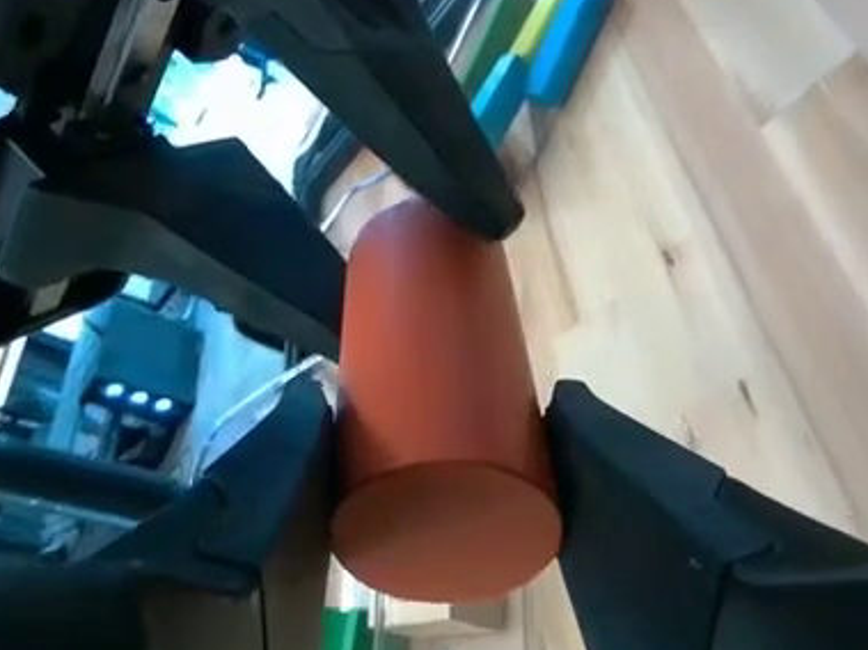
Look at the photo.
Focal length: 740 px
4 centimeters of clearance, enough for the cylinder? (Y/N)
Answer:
Y
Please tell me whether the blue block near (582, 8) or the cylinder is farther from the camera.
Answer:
The blue block is the farther one.
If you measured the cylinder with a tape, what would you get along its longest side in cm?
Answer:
Estimated 5.9 centimeters.
